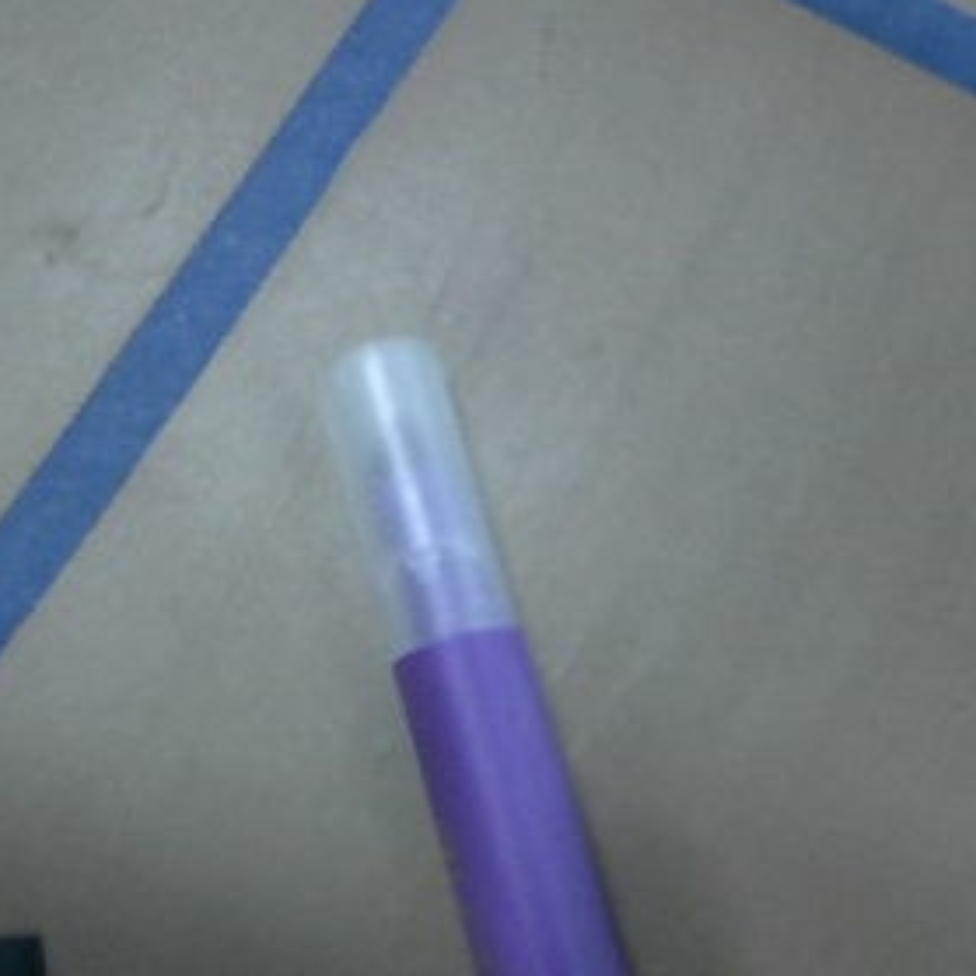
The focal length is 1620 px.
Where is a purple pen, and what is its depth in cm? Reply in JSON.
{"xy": [536, 911], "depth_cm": 17.4}
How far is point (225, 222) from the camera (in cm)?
20.7
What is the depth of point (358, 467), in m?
0.193
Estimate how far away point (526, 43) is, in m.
0.212
